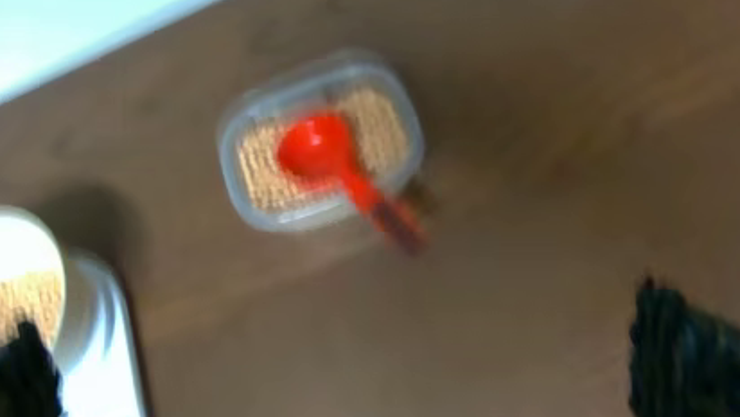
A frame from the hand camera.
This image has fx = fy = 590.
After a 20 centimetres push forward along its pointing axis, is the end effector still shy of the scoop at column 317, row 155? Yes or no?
Yes

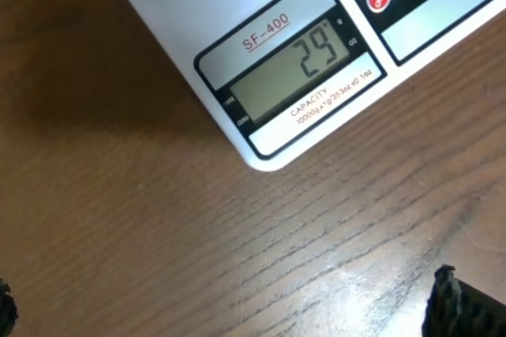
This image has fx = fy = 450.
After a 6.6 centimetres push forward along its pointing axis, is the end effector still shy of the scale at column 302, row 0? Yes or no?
Yes

